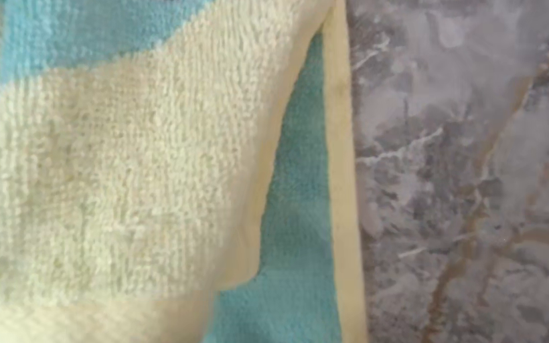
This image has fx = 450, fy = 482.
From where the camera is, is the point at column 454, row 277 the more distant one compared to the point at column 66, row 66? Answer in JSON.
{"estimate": true}

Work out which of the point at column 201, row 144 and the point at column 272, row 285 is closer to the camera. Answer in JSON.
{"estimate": "point at column 201, row 144"}

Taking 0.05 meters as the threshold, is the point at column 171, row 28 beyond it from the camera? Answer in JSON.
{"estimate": true}

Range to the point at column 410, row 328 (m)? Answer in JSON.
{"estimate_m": 0.115}

